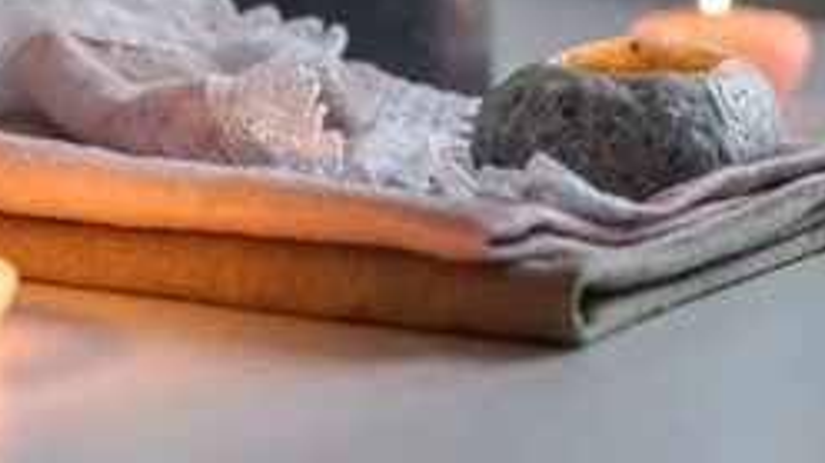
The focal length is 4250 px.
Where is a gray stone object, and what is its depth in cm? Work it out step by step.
Location: (630, 114)
Edge pixels: (474, 121), (776, 108)
Size in pixels = √((776 - 474)² + (121 - 108)²) = 302 px
Real size ≈ 6.0 cm
Distance from the camera = focal length × real size / size in pixels = 4250 × 6.0 / 302 = 84.4 cm
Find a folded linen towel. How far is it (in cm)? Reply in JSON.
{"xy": [237, 208], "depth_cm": 80.5}
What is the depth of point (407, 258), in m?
0.791
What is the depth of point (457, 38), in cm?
99.9
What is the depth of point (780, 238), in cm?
83.4
